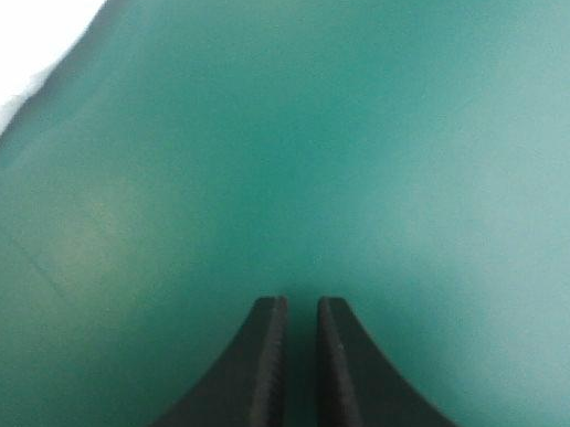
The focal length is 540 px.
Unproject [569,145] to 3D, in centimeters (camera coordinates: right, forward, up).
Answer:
(6.2, 11.8, 1.5)

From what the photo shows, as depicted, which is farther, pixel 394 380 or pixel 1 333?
pixel 1 333

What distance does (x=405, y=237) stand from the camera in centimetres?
12.2

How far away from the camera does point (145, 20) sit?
14.4 cm

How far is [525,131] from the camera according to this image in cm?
12.0

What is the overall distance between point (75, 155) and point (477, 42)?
103mm

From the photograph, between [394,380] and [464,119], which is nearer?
[394,380]

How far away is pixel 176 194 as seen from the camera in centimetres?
13.4

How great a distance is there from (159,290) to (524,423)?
0.274 feet

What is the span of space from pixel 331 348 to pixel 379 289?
0.029 m

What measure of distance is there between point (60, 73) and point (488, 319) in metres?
0.123

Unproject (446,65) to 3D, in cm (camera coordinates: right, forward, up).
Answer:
(3.8, 12.6, 3.5)

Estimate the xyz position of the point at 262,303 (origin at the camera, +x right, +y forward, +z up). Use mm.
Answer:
(-5, 114, -19)

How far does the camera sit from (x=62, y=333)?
13.4cm

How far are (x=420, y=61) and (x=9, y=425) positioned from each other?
12.9cm

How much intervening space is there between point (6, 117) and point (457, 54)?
115 millimetres

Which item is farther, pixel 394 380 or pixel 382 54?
pixel 382 54

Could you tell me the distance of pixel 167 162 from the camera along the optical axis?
0.136m

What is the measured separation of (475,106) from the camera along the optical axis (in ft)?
0.404

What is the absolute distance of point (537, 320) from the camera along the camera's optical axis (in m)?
0.114

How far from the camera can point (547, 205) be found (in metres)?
0.117
